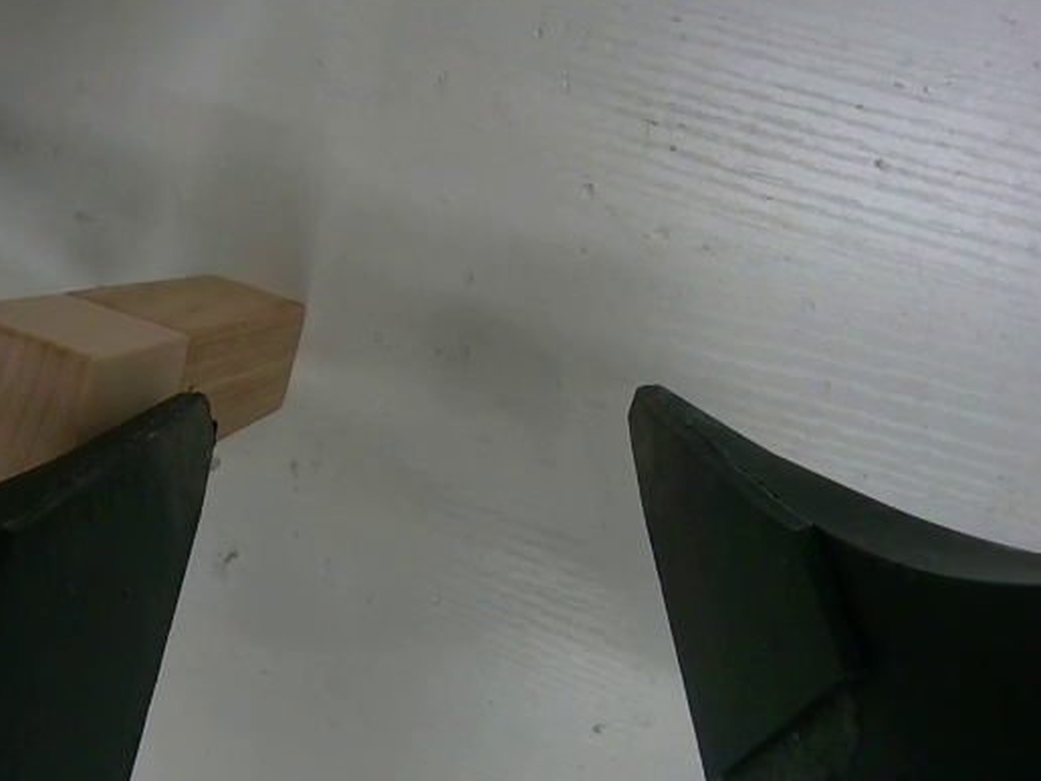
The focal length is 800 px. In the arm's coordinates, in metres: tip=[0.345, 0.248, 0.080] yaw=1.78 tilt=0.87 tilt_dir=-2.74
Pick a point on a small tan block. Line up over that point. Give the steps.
Small tan block: at (43, 372)
Going straight down, the gripper lands at: (477, 371)
Error right in the picture ≈ -0.053 m
Error up in the picture ≈ 0.009 m
Picture right, in the arm's axes = (cos(yaw), sin(yaw)) = (cos(1.78), sin(1.78)) = (-0.208, 0.978)
Picture up, in the arm's axes = (-sin(yaw), cos(yaw)) = (-0.978, -0.208)
Move = error right × picture right + error up × picture up = -0.053 × (-0.208, 0.978) + 0.009 × (-0.978, -0.208) = (0.002, -0.054) m
New position = tip + move = (0.345, 0.248) + (0.002, -0.054) = (0.347, 0.194) m
Length of the move = √(0.002² + (-0.054)²) = 0.054 m
Lined up already (within 0.02 m)? 0.054 ≥ 0.02, so no
